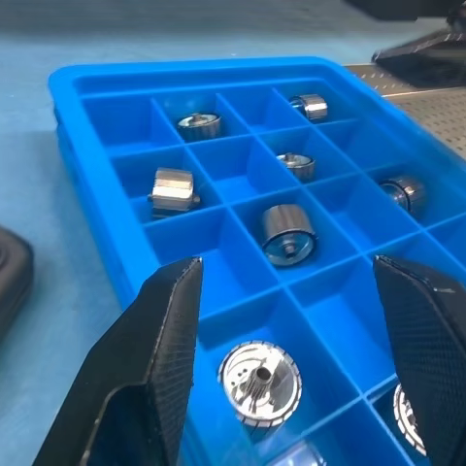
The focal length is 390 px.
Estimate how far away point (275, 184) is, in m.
0.253
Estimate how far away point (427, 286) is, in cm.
7.8
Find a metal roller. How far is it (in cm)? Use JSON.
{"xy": [288, 232], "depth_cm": 21.8}
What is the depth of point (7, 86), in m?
0.309
